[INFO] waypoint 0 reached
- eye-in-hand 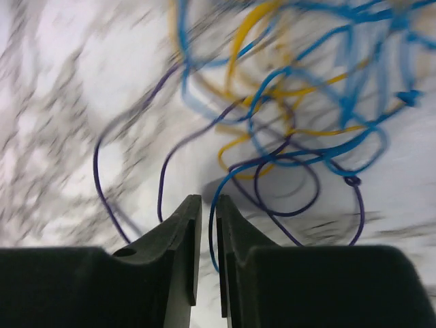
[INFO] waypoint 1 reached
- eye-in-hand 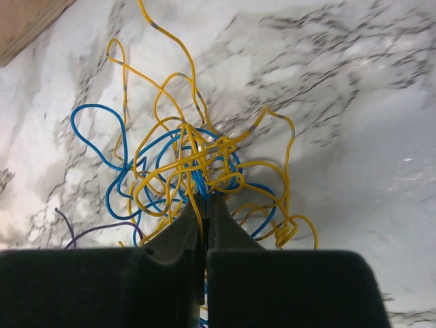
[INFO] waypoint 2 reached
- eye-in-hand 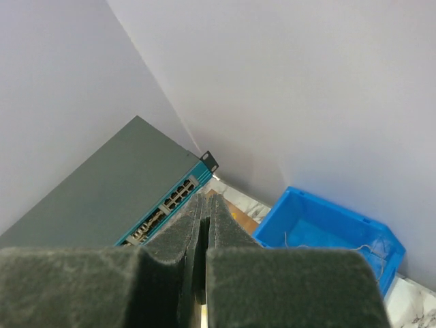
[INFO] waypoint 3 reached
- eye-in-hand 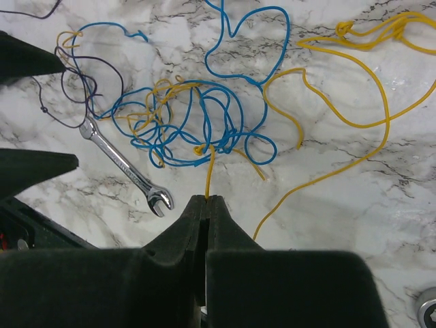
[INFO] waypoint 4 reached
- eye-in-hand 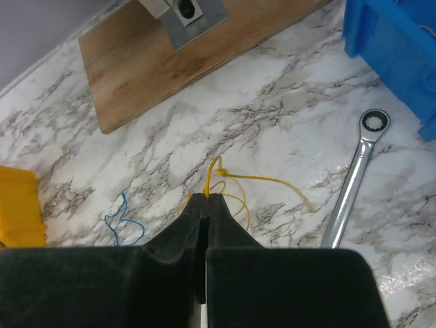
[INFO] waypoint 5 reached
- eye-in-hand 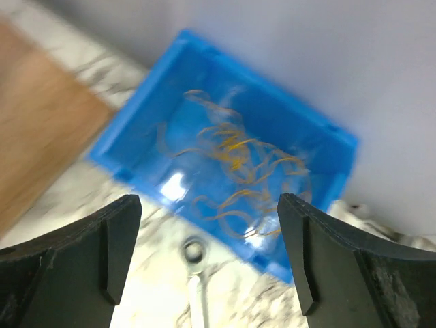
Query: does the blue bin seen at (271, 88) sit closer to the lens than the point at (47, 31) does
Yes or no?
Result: Yes
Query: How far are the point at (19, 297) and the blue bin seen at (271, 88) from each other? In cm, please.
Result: Looks like 23.9 cm.
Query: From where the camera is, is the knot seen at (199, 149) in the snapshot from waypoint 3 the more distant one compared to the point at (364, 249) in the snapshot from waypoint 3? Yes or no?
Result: Yes
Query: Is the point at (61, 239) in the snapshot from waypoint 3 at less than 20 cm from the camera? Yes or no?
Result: No
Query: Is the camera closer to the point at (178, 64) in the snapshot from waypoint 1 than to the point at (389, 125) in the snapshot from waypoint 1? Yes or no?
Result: No
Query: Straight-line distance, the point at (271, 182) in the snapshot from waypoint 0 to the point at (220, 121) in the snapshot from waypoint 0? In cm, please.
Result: About 4.1 cm apart.
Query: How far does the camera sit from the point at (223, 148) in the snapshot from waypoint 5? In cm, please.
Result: About 34.5 cm from the camera.
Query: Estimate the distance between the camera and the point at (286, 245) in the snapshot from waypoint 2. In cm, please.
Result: It's about 59.2 cm away.
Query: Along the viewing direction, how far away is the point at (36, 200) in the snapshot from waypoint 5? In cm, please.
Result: 30.9 cm from the camera.
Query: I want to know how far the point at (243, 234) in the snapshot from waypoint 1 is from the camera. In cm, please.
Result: Around 8.9 cm.
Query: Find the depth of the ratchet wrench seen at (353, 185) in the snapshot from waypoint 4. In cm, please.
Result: That's 30.9 cm.
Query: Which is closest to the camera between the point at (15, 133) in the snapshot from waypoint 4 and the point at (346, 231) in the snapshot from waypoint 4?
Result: The point at (346, 231) in the snapshot from waypoint 4.
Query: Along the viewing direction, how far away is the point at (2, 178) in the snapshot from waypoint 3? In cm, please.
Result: Looks like 14.7 cm.
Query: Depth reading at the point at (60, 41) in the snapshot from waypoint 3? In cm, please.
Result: Maybe 30.7 cm.
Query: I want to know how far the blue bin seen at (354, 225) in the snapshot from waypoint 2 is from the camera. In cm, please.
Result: That's 51.5 cm.
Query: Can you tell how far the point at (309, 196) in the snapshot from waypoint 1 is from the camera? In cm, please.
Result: Approximately 14.2 cm.
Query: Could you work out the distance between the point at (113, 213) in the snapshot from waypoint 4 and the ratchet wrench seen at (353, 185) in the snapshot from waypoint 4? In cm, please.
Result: 34.5 cm or so.
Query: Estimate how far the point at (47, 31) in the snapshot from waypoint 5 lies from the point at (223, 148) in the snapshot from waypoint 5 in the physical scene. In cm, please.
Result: Close to 27.6 cm.
